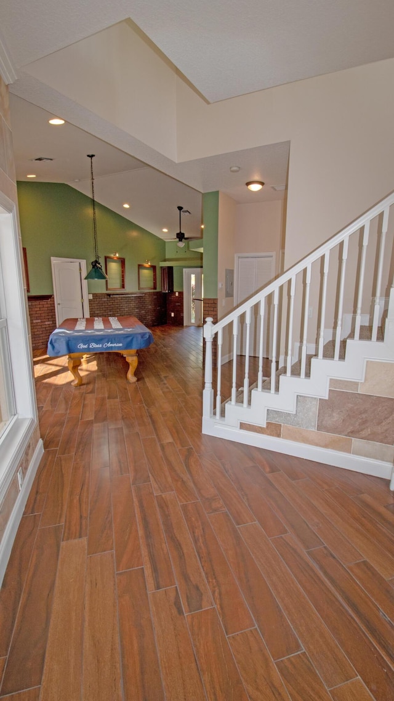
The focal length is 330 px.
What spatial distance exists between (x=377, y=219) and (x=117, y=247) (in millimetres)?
7280

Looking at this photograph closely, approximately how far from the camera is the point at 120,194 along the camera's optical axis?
757 centimetres

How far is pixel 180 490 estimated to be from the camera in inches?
90.4

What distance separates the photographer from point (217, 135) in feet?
12.2

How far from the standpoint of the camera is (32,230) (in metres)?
6.79

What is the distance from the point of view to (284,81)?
2809 millimetres

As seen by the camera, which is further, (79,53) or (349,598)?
(79,53)

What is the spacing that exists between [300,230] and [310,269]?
1372mm

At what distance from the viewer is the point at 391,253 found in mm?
3121

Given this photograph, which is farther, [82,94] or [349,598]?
[82,94]

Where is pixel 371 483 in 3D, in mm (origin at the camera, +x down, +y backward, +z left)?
(946, -2332, -1239)

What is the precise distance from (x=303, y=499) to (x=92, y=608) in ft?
4.51

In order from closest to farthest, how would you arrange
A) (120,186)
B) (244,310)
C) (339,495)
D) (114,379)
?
(339,495)
(244,310)
(114,379)
(120,186)

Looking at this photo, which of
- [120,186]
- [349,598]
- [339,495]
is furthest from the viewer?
[120,186]

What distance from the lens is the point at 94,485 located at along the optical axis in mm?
2357

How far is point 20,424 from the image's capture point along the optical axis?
2355 millimetres

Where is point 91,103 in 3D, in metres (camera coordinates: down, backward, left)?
(-2.21, -2.95, 0.95)

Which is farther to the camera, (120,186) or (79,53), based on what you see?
(120,186)

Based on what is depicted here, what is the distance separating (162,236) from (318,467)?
9.39 m

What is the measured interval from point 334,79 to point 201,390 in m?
3.60

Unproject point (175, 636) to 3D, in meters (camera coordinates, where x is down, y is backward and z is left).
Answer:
(1.17, -1.35, 0.09)

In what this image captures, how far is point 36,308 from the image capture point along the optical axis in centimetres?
689

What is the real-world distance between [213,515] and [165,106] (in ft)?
14.1
